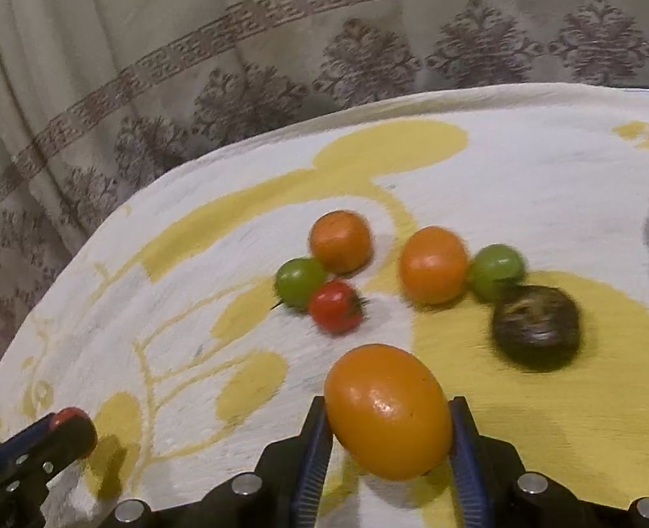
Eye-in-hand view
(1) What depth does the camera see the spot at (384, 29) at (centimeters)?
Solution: 43.5cm
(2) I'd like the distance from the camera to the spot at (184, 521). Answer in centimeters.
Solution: 6.6cm
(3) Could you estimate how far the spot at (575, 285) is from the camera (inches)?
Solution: 6.7in
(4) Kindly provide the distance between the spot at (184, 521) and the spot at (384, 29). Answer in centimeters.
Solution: 51.4cm
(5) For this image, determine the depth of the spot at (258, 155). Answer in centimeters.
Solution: 44.5cm
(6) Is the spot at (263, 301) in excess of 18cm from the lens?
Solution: Yes
